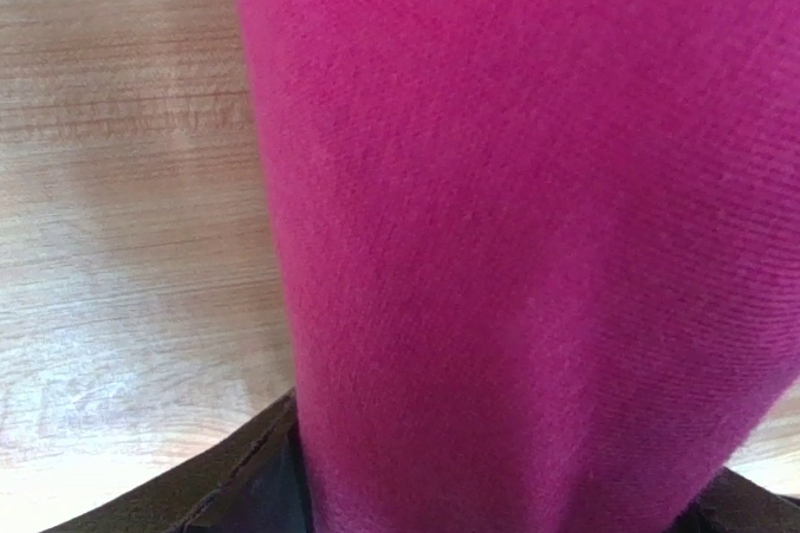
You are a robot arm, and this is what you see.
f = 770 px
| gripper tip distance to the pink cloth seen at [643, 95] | 94 mm |
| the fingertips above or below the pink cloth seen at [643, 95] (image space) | below |
